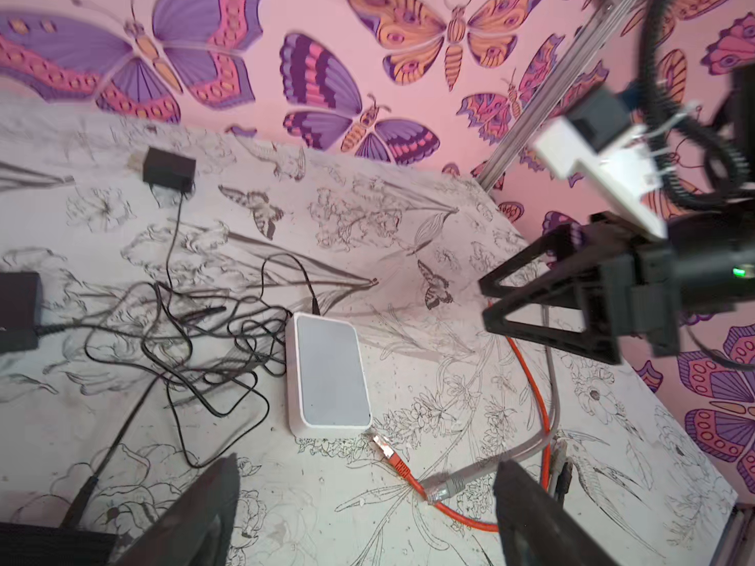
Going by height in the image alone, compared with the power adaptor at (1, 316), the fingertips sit lower.
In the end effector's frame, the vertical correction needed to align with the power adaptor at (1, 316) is 3.3 centimetres down.
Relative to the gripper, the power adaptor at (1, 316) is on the left.
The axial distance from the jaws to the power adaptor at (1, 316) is 13.6 centimetres.
